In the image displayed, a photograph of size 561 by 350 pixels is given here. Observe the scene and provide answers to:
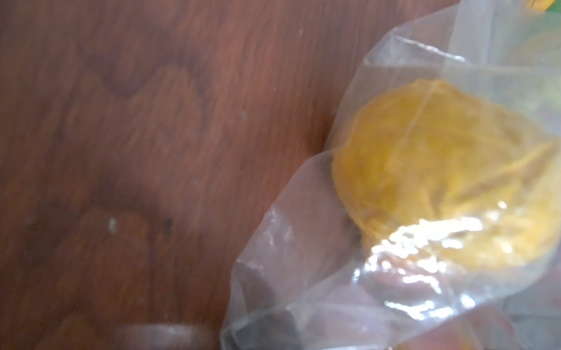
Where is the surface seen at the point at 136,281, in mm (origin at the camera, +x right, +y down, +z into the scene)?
(-34, 24, 64)

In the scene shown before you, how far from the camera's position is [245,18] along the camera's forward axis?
0.241 ft

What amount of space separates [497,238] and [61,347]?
0.103m

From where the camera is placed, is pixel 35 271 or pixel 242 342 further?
pixel 242 342

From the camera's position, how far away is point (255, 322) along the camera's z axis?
0.083 m

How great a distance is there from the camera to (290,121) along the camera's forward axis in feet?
0.292

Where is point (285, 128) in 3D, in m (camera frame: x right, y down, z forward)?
(0.002, -0.014, 0.088)

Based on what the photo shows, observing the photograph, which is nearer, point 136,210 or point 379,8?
point 136,210

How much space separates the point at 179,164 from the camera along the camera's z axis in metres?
0.067

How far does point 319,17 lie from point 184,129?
0.060 meters

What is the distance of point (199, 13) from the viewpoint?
0.215 ft

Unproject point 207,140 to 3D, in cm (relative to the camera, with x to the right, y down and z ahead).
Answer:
(-1.9, -0.8, 7.1)

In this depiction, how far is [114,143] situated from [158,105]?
0.012 metres

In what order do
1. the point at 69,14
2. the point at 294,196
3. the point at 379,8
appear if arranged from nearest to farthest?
the point at 69,14, the point at 294,196, the point at 379,8

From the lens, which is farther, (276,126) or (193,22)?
(276,126)

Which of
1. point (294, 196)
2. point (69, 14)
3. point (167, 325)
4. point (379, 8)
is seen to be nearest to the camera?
point (69, 14)

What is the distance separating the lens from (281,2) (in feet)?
0.264

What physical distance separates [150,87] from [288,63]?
0.043 metres

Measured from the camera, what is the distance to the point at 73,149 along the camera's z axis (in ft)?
0.174

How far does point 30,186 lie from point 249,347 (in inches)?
2.66

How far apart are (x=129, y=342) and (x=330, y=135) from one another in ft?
0.274

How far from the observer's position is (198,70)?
0.220ft

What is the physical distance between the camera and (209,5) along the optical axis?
0.067 m
